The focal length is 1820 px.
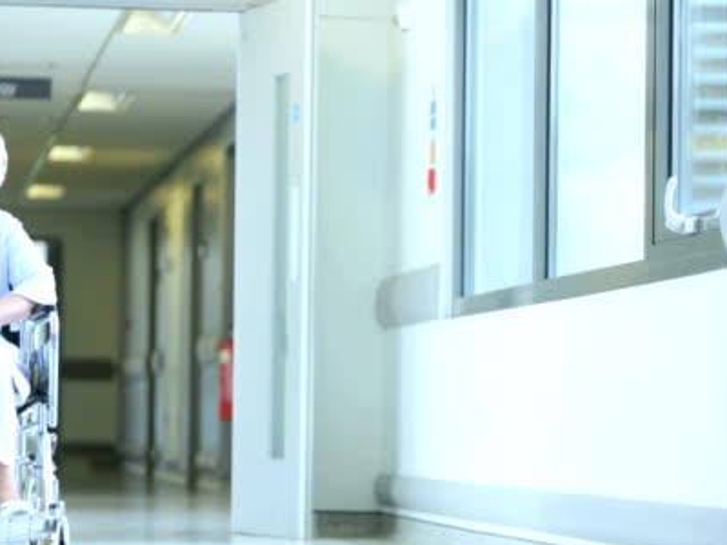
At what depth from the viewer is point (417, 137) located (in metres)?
7.05

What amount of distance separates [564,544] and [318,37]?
9.11ft

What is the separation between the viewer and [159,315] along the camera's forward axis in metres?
18.3

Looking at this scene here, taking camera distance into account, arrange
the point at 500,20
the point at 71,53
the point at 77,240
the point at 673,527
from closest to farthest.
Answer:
the point at 673,527, the point at 500,20, the point at 71,53, the point at 77,240

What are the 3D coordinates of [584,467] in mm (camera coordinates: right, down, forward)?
(593, 525, 4888)

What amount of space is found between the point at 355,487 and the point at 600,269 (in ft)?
8.71

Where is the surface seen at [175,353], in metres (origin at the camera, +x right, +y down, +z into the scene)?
(-1.71, 0.74, 16.51)

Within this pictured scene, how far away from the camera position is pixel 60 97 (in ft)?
41.7

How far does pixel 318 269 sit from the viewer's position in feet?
24.4

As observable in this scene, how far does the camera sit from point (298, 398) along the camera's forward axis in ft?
22.2

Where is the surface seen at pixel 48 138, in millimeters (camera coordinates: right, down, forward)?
(-2623, -1111, 15061)

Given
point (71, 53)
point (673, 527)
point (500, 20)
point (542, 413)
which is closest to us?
point (673, 527)

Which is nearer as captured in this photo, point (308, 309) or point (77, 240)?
point (308, 309)

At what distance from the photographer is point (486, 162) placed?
6551mm

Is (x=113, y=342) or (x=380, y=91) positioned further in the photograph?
(x=113, y=342)

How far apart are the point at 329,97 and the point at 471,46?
100 cm

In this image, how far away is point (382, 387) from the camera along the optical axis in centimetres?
745

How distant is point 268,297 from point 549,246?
166cm

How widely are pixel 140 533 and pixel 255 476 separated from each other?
1.63 ft

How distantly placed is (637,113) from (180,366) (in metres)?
10.8

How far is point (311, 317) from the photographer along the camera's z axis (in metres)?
6.73

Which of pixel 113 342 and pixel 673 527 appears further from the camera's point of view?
pixel 113 342

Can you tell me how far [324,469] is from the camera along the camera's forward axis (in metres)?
7.42
